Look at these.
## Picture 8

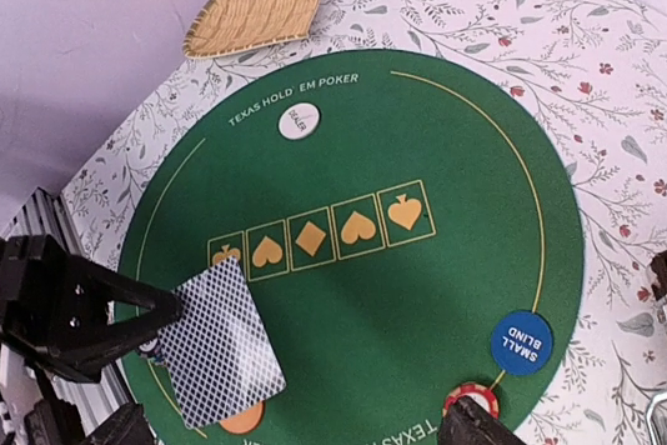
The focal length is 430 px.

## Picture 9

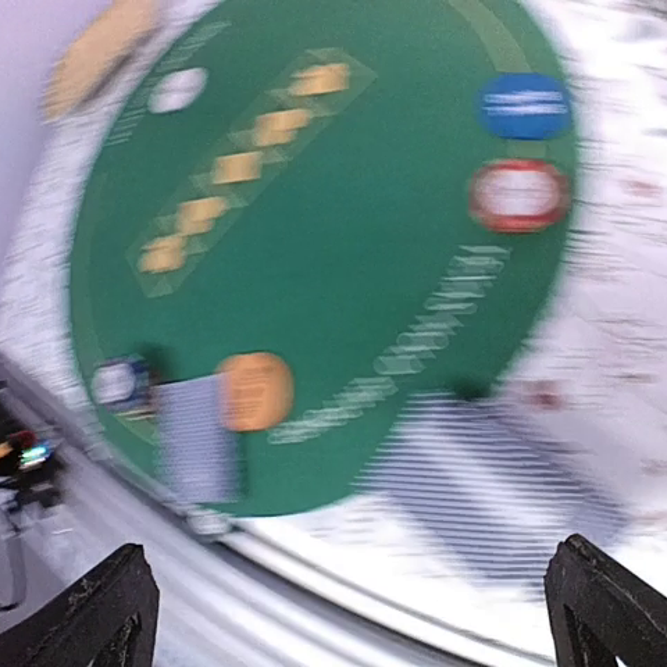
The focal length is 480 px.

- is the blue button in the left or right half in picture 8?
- Right
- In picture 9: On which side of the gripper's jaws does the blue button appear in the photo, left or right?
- Right
